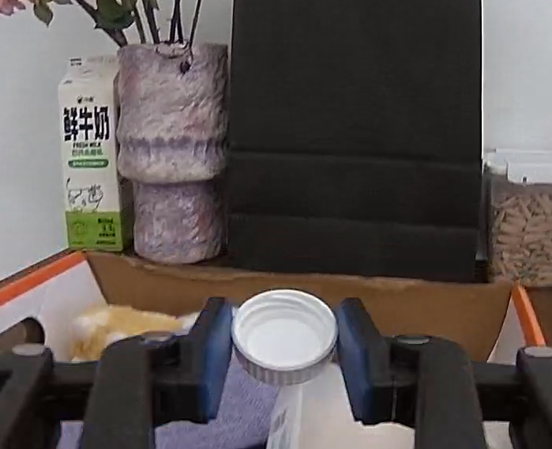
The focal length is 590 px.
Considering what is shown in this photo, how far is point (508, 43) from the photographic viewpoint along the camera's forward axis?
23.21 inches

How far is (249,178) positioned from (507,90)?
30.0 centimetres

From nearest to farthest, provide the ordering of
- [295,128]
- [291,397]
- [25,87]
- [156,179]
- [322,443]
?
[322,443] → [291,397] → [295,128] → [156,179] → [25,87]

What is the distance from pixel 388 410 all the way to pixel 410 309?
0.303 m

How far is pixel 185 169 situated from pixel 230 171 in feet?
0.171

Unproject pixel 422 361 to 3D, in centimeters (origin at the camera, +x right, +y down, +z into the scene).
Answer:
(2.3, 2.2, 9.1)

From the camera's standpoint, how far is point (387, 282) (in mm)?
390

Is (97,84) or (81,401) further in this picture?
(97,84)

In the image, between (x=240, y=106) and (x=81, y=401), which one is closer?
(x=81, y=401)

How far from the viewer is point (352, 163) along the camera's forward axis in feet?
1.851

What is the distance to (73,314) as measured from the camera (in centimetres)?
41.9

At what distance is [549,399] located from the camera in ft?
0.241

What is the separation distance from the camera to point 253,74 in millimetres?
576

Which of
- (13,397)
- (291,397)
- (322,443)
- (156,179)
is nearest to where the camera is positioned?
(13,397)

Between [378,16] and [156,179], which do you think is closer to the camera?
[378,16]

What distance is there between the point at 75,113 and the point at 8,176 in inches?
9.87

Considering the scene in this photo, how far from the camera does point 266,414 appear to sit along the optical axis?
28.8cm

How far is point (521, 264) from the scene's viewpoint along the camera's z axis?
1.789ft

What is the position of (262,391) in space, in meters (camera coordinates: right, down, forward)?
(-0.007, 0.089, 0.304)

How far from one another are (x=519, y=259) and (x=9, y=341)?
0.457 meters

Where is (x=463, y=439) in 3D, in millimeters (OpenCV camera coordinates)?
(23, 27, 66)

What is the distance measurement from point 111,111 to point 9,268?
1.243ft

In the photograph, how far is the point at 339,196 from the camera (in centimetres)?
57.4
